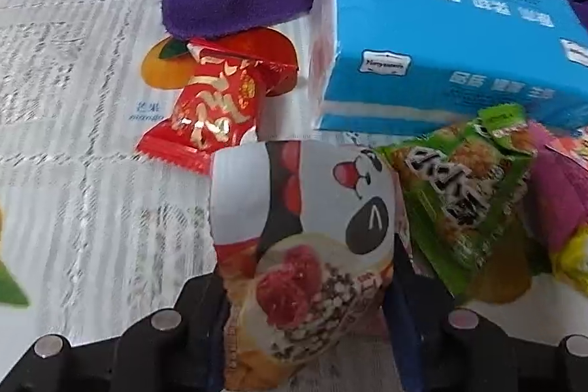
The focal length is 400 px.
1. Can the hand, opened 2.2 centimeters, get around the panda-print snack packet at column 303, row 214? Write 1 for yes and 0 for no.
0
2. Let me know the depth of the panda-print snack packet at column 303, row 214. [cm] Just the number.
8.5
